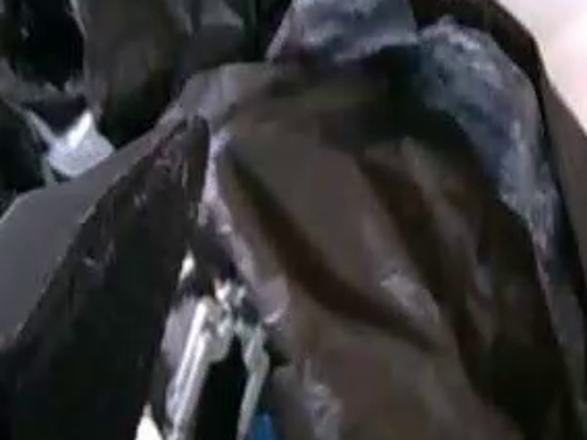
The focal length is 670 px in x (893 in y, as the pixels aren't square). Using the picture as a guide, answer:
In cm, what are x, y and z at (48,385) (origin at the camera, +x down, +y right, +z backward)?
(1.3, -2.7, -8.1)

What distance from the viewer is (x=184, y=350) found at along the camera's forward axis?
0.34 m

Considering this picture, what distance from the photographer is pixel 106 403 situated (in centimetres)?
9.4

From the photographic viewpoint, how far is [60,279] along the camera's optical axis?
0.08 metres

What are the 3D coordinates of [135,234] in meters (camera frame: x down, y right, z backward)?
(0.001, -0.022, -0.100)

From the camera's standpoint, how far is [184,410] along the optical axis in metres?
0.34

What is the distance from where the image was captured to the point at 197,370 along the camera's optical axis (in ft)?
1.10

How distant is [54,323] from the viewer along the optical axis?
0.270ft

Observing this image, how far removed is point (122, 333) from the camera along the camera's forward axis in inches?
3.82

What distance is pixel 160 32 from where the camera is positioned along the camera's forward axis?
2.398 ft

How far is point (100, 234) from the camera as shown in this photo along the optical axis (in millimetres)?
92
